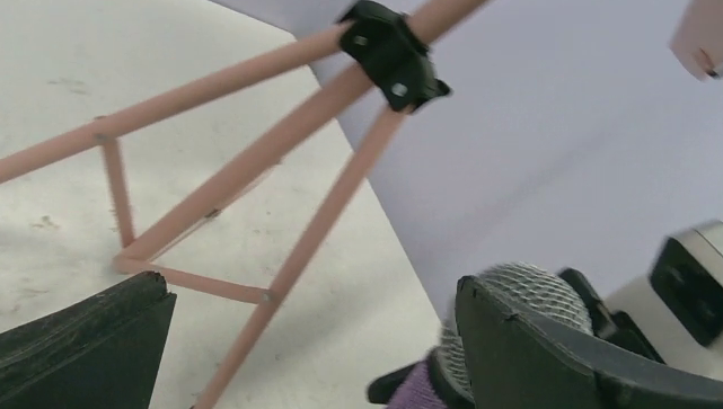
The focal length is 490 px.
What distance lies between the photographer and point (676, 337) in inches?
9.08

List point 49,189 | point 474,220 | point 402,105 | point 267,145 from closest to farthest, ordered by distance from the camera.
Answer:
1. point 402,105
2. point 267,145
3. point 49,189
4. point 474,220

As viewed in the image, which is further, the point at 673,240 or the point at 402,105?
the point at 402,105

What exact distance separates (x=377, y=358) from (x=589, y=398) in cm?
58.7

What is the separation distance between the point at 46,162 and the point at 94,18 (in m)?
0.32

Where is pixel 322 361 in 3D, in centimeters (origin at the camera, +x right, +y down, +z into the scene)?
(-4.5, 17.8, 54.5)

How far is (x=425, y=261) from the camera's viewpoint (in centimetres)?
90.0

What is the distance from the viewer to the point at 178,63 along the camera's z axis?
0.60 meters

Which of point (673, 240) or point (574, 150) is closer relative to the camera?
point (673, 240)

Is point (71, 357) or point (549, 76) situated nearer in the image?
point (71, 357)

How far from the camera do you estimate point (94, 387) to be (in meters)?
0.10

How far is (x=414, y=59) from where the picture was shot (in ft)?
0.82

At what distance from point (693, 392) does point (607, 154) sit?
0.78m

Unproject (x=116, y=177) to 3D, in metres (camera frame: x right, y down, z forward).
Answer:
(-0.160, -0.018, 0.309)

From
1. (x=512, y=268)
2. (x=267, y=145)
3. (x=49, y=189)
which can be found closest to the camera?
(x=512, y=268)

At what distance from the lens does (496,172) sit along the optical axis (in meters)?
0.84

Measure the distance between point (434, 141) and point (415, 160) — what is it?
0.159ft

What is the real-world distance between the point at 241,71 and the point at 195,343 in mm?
269

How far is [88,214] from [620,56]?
743 millimetres

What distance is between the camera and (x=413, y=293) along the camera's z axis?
805mm

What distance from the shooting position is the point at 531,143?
81.3 cm

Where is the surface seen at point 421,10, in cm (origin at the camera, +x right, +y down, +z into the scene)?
(2.9, -9.5, 24.8)

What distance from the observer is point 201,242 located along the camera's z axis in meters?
0.48
